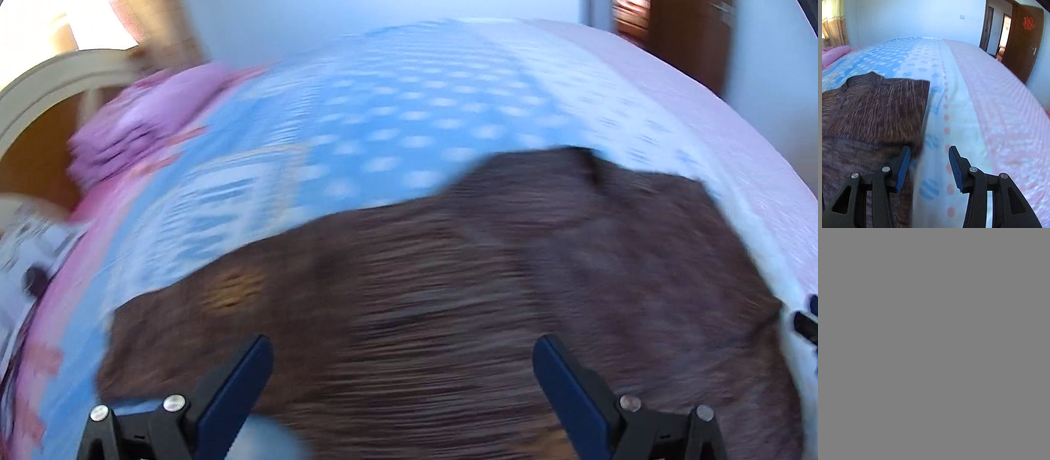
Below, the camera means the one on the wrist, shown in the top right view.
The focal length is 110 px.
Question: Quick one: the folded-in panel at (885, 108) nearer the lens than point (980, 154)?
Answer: nope

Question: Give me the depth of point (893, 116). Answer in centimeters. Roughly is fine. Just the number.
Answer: 18

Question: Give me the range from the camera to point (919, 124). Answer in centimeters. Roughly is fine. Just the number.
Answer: 18

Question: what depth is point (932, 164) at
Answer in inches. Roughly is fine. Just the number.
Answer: 5

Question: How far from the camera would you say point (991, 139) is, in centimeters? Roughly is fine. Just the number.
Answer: 17

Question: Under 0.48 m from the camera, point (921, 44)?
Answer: nope

